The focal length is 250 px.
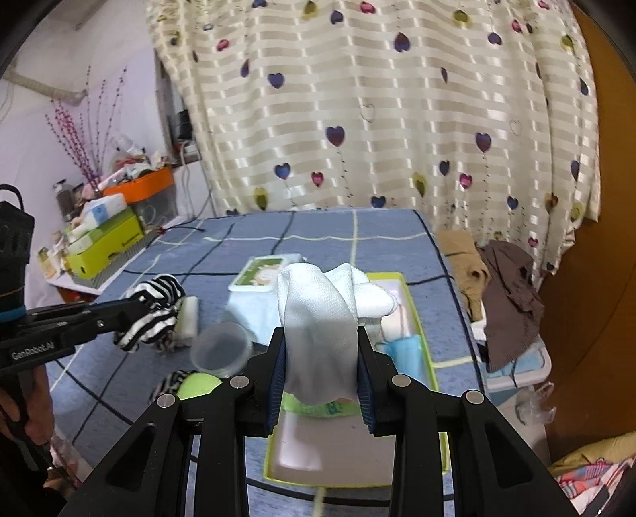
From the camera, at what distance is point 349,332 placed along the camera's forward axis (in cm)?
9.8

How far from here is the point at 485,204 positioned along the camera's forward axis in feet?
2.23

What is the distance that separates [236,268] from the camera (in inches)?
18.57

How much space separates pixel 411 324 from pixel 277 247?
335 millimetres

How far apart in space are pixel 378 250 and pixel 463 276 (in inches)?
8.84

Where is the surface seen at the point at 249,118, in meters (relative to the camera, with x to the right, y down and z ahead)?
(-0.198, -0.409, 0.618)

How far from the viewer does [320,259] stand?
469mm

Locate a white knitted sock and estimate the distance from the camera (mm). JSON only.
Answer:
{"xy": [318, 318], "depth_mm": 98}

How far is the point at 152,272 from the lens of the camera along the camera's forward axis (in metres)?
0.50

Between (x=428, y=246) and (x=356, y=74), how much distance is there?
18.53 inches

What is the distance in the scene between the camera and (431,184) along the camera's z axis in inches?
25.15

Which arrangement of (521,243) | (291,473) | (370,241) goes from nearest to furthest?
(291,473)
(370,241)
(521,243)

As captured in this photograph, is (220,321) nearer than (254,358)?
No

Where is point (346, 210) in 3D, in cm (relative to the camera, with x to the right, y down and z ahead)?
(7.8, -13.1, 66.6)

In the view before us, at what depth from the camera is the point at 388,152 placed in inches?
24.97

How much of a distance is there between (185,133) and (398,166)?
0.76 meters

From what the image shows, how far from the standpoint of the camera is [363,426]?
19.9cm

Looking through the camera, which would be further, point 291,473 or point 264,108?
point 264,108
